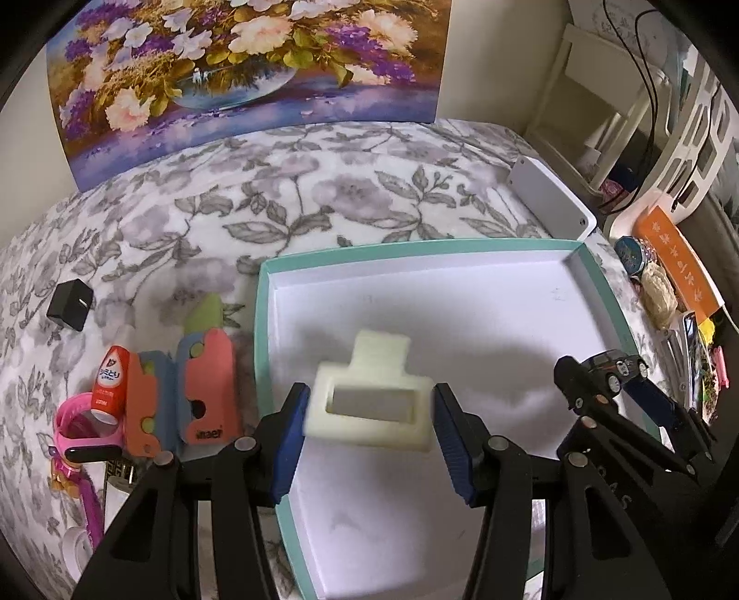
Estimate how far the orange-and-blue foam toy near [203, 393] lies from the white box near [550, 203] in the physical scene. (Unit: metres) 0.353 m.
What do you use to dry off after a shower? A towel
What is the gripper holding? It is holding a pale, cream-colored object with a rectangular opening and a tab on top.
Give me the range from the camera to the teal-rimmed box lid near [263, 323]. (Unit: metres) 0.157 m.
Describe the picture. A robot gripper works over a table with a floral cover, where a shallow white tray with a teal rim sits beside various small items and a flower painting stands behind.
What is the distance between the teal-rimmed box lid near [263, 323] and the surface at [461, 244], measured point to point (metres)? 0.146 m.
